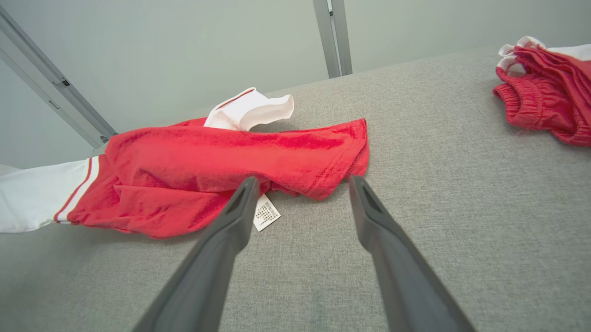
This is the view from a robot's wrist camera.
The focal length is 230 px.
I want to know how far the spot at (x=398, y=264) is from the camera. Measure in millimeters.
68 mm.

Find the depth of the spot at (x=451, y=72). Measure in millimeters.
320 mm.

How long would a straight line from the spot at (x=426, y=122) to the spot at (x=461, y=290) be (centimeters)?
17.4 cm.

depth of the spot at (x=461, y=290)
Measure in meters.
0.145 m.

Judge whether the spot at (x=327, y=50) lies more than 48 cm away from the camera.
Yes.

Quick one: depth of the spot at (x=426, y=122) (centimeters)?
25.4 cm.

